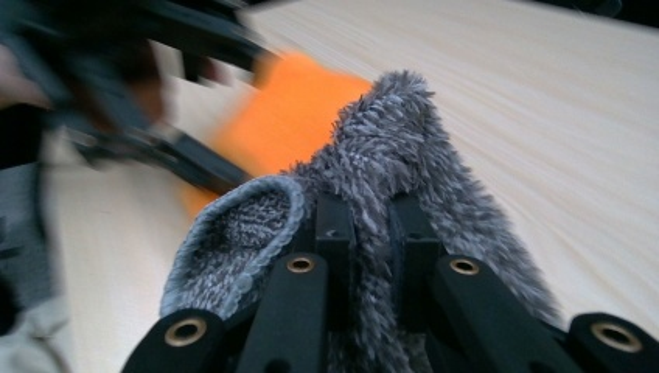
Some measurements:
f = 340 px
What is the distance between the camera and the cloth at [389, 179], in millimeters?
The depth is 93 mm.
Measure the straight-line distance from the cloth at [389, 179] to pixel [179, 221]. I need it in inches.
approx 7.3 in
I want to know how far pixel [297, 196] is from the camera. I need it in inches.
Roughly 3.8 in.
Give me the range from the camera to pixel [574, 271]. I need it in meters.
It's 0.186 m away.
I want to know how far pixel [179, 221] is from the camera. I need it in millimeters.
Looks like 233 mm.
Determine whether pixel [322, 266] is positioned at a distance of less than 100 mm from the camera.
Yes.
